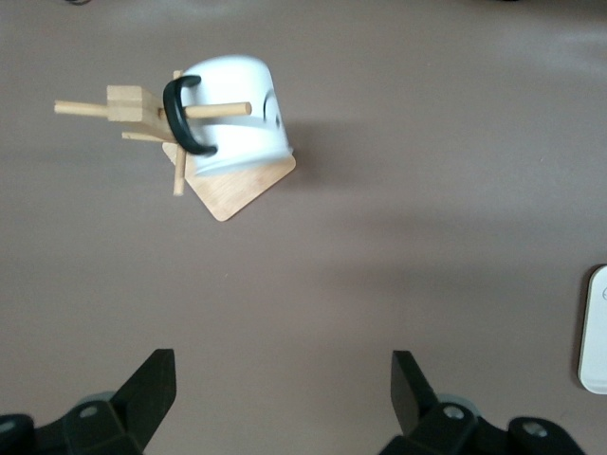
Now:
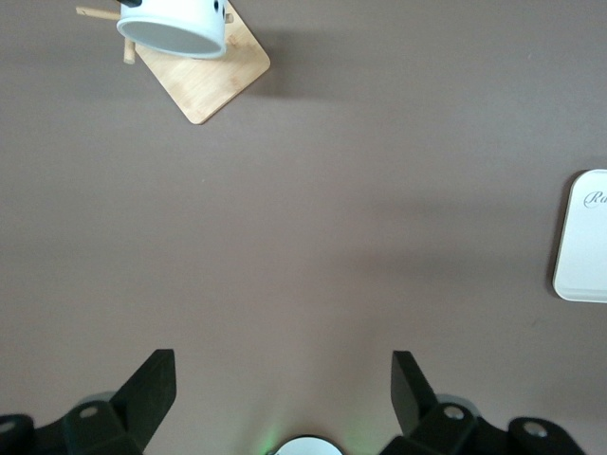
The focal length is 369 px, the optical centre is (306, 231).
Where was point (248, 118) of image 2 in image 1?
[274, 215]
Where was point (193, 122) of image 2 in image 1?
[219, 219]
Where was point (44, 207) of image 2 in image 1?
[61, 300]
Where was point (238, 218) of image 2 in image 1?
[261, 312]
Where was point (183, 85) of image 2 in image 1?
[210, 184]
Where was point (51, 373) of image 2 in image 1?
out of view
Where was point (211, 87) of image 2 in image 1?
[238, 186]
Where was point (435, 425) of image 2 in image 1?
on the gripper
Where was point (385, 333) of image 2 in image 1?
hidden
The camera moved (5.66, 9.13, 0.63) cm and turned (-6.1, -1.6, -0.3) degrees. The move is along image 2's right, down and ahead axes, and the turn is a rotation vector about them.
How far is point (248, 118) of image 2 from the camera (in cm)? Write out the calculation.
Match in image 1: (274, 215)
Lens distortion: small
Without the rotation = (274, 215) rotated by (6.1, 1.6, 0.3) degrees = (284, 175)
Disparity in y = 175 − 118 = 57 px
Pixels from centre = 175 − 231 = -56 px
Depth = (focal length × move down − pixels from centre × move ahead) / disparity = (369 × 9.13 − (-56) × 0.63) / 57 = (3368.97 − (-35.28)) / 57 = 3404.25 / 57 = 59.7 cm
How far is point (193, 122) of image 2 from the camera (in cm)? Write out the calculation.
Match in image 1: (219, 219)
Lens distortion: small
Without the rotation = (219, 219) rotated by (6.1, 1.6, 0.3) degrees = (229, 179)
Disparity in y = 179 − 122 = 57 px
Pixels from centre = 179 − 231 = -52 px
Depth = (focal length × move down − pixels from centre × move ahead) / disparity = (369 × 9.13 − (-52) × 0.63) / 57 = (3368.97 − (-32.76)) / 57 = 3401.73 / 57 = 59.7 cm
